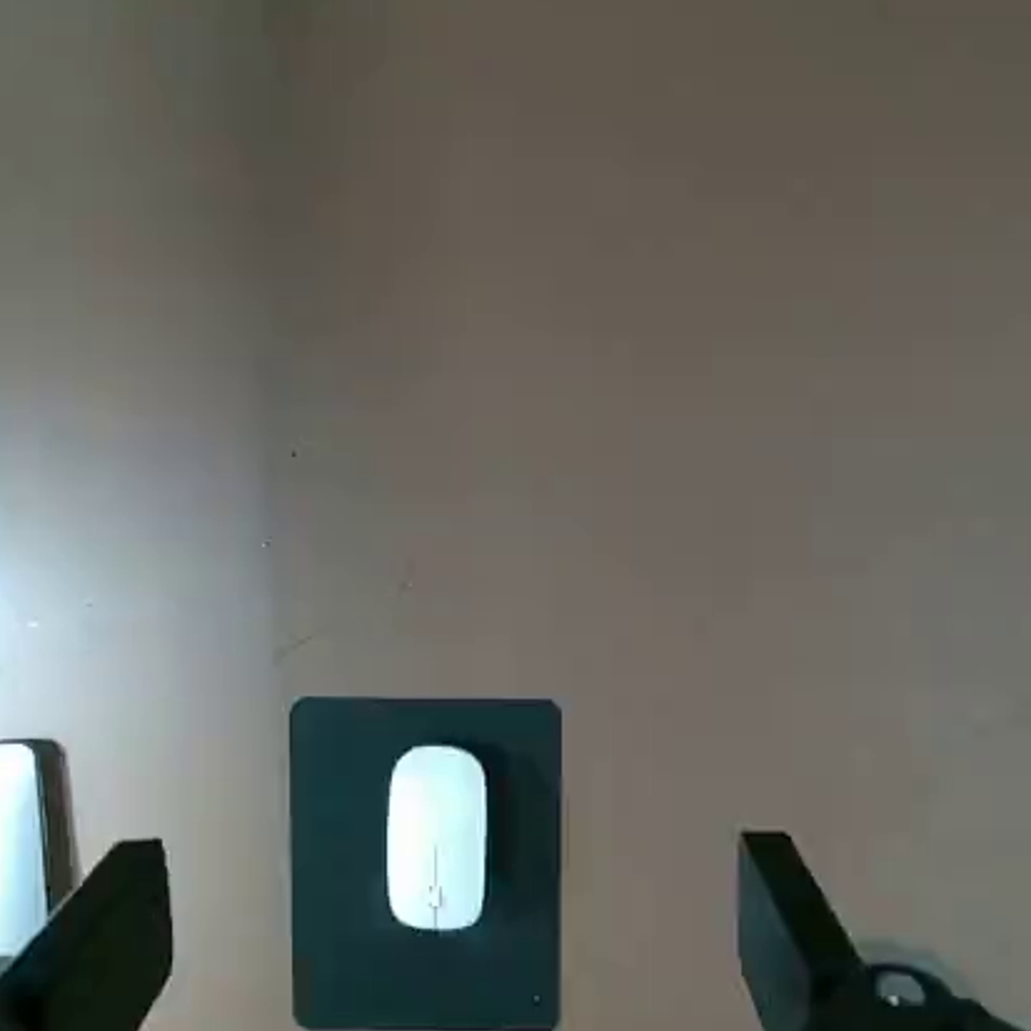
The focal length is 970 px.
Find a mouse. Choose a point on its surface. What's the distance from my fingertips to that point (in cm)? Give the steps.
Where the fingertips would meet: at (462, 839), depth: about 15.6 cm
Mouse: at (433, 835), depth: about 56.3 cm
Ahead = object depth - fingertip depth = 56.3 - 15.6 = 40.7 cm
Right of the fingertips: about -3.9 cm
Down from the fingertips: about 14.0 cm
Distance = sqrt(ahead^2 + right^2 + down^2) = sqrt(40.7^2 + (-3.9)^2 + 14.0^2) = 43.2 cm
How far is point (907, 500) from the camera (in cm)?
56.9
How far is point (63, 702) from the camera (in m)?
0.587
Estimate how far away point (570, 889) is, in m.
0.587
